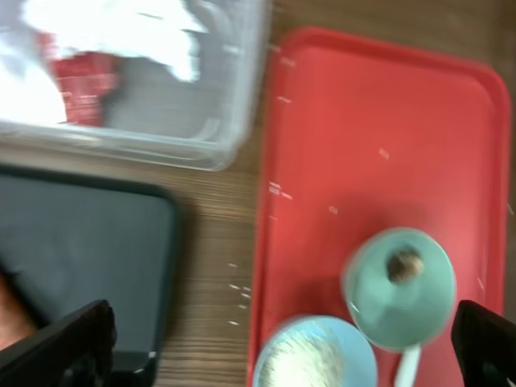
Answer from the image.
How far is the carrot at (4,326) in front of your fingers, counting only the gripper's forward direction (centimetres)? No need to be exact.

13

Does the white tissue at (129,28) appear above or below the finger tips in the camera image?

above

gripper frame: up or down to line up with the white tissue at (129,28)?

up

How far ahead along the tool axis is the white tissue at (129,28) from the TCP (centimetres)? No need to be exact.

27

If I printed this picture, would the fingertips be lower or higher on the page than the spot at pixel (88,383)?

higher

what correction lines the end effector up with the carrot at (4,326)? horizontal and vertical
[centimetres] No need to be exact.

23 to the left, 15 down

